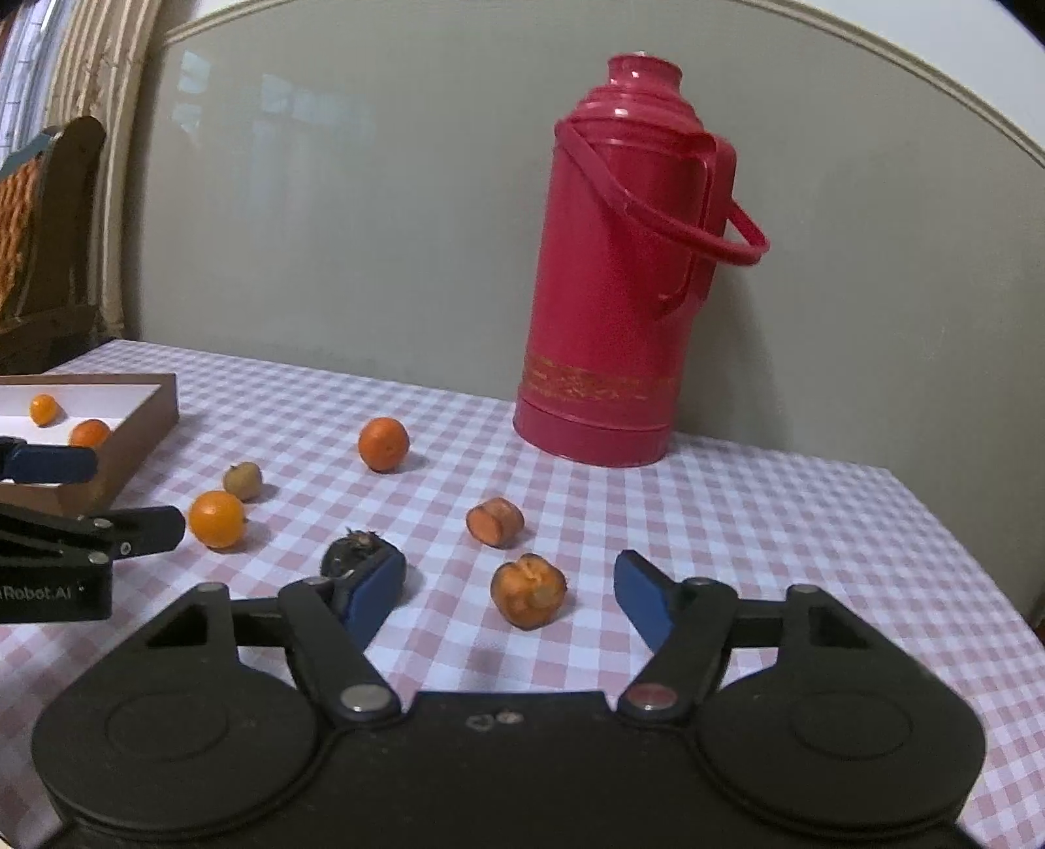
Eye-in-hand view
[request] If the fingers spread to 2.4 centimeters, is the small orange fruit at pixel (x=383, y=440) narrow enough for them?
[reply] nope
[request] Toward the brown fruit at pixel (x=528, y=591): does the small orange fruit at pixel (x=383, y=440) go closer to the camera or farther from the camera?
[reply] closer
